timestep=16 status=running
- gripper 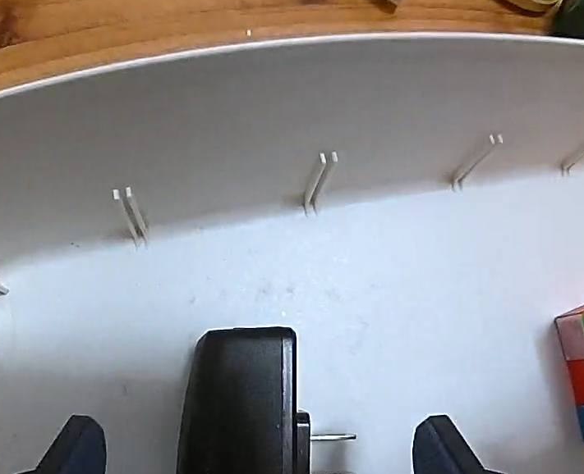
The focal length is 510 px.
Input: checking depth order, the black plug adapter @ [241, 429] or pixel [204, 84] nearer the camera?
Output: pixel [204, 84]
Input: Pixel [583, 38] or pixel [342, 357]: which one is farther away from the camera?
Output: pixel [583, 38]
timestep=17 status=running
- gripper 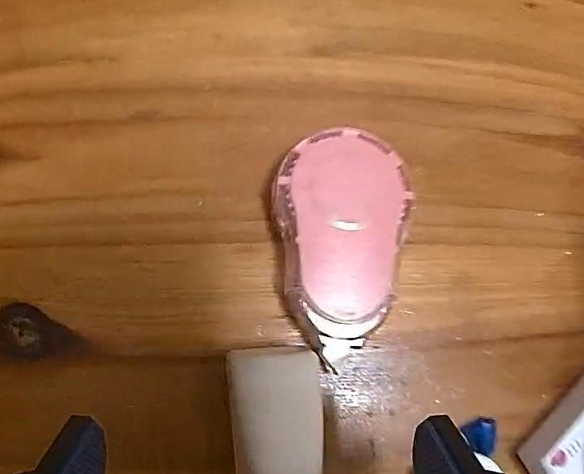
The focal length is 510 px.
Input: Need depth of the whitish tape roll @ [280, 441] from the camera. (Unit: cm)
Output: 11.6 cm
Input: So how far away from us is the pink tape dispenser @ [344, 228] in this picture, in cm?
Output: 15.7 cm
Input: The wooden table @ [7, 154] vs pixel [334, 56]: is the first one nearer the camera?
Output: yes
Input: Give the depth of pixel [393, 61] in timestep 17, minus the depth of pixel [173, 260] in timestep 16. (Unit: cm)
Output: 3.3 cm
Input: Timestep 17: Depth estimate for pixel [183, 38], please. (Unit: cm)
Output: 18.1 cm
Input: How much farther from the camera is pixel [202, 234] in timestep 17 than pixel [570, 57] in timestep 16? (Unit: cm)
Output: 5.1 cm
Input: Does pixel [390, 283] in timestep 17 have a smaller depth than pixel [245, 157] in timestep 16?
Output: no
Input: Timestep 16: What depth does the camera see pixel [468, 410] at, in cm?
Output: 16.0 cm
